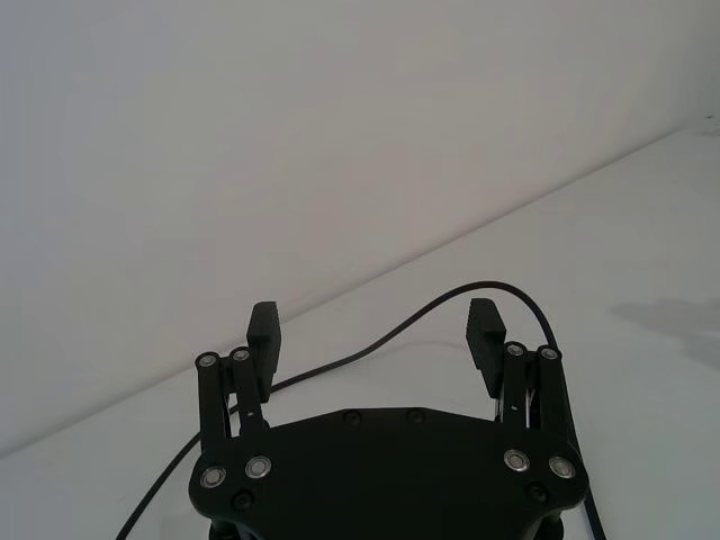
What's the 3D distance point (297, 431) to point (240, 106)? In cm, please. 27.1 cm
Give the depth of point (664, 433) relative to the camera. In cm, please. 26.5 cm
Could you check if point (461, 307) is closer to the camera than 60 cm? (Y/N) Y
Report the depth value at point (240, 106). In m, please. 0.318 m
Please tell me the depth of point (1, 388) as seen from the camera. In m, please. 0.335 m
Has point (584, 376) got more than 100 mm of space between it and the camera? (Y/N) Y
